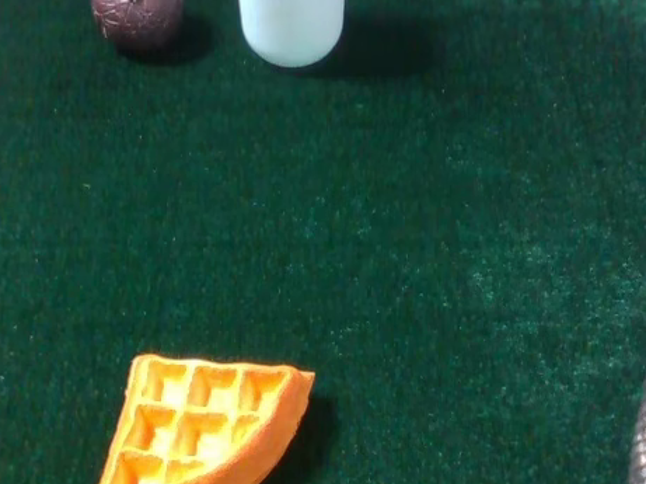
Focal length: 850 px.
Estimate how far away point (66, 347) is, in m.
0.43
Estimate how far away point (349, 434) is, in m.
0.40
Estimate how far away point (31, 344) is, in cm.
43.7
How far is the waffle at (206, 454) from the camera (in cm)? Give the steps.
Real size ≈ 6.9 cm
Endpoints: (116, 428), (270, 473)
Size in pixels = √((270 - 116)² + (473 - 428)²) = 160 px
Distance = focal length · real size / size in pixels = 850 · 6.9 / 160 = 36.7 cm
